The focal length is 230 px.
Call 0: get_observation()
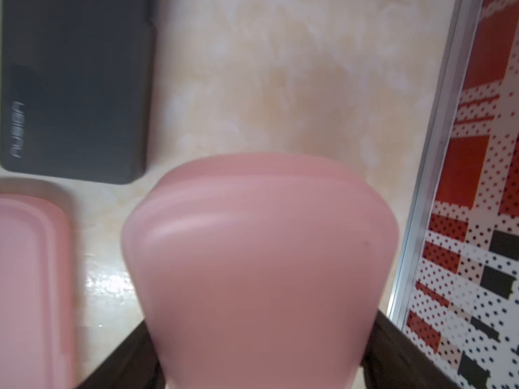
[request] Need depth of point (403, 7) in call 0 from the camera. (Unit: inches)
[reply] about 7.0 inches
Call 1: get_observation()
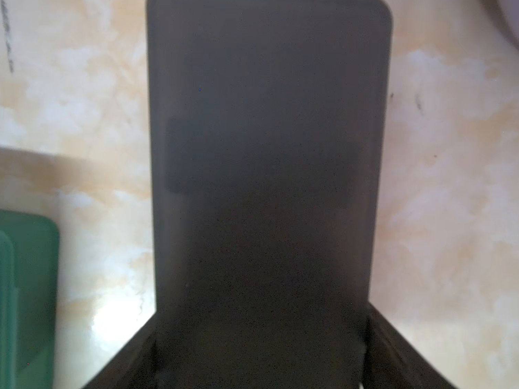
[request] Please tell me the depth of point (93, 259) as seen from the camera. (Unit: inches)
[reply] about 3.7 inches
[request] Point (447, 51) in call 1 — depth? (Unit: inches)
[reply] about 3.6 inches
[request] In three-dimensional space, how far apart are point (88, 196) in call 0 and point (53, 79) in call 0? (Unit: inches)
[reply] about 2.7 inches
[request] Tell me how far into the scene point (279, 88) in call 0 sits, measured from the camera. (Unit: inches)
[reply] about 6.7 inches
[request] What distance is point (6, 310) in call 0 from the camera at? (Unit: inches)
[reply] about 5.8 inches
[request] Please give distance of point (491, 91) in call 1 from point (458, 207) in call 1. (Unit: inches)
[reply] about 1.8 inches
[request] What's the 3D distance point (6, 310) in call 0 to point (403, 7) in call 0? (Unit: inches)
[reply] about 13.3 inches
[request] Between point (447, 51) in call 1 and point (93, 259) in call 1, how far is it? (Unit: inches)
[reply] about 6.4 inches
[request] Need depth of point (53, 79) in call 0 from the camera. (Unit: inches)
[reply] about 5.0 inches
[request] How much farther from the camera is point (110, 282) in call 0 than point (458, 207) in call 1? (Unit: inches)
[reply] 2.7 inches
